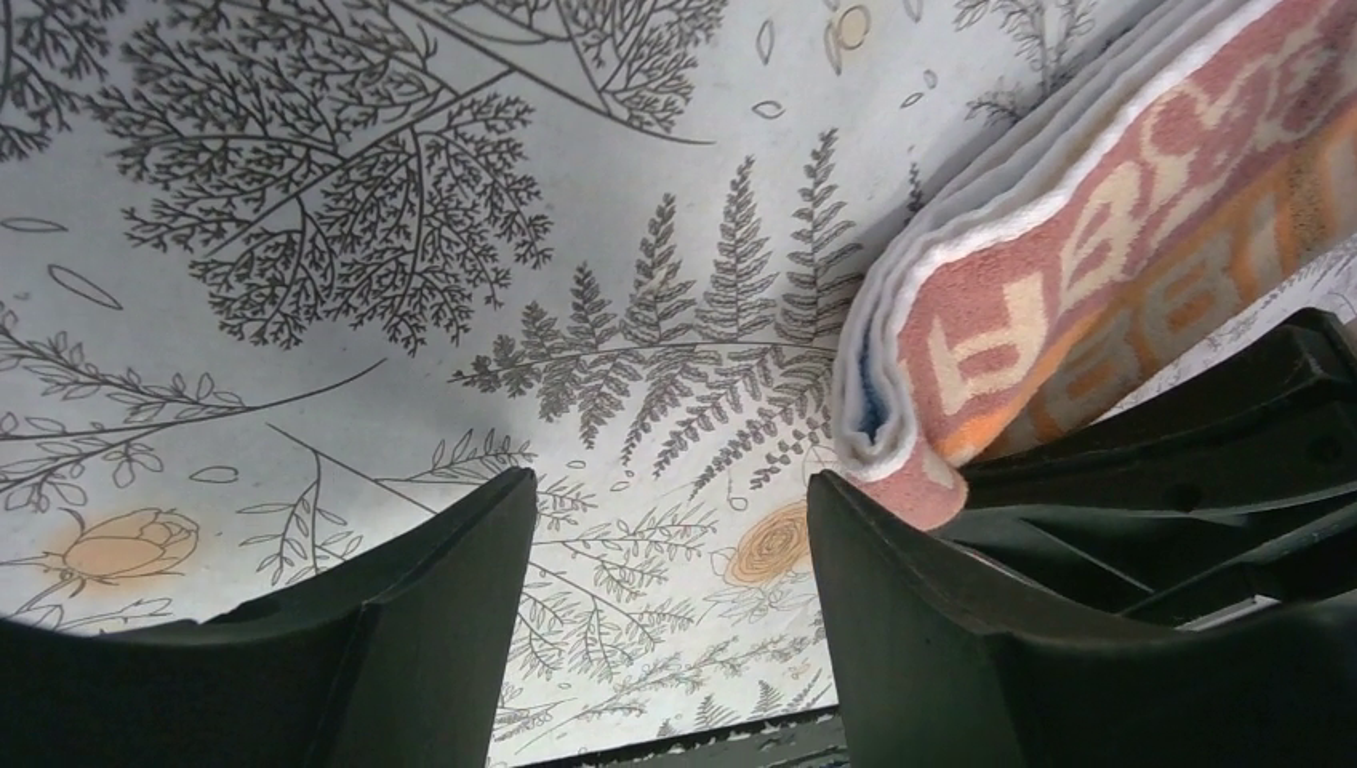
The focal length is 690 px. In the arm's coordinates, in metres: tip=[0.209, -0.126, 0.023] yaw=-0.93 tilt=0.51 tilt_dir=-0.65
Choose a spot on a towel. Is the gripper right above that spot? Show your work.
Towel: at (1170, 184)
Spot straight below the gripper: (628, 421)
Gap right in the picture: about 0.154 m
Gap up in the picture: about 0.032 m
Picture right, in the arm's axes = (cos(yaw), sin(yaw)) = (cos(-0.93), sin(-0.93)) = (0.598, -0.802)
Picture up, in the arm's axes = (-sin(yaw), cos(yaw)) = (0.802, 0.598)
Move = gap right * picture right + gap up * picture up = 0.154 * (0.598, -0.802) + 0.032 * (0.802, 0.598) = (0.118, -0.104) m
New position = tip + move = (0.209, -0.126) + (0.118, -0.104) = (0.327, -0.230) m
Distance to move = sqrt(0.118^2 + (-0.104)^2) = 0.157 m
Lined up (within 0.02 m)? 0.157 >= 0.02, so no
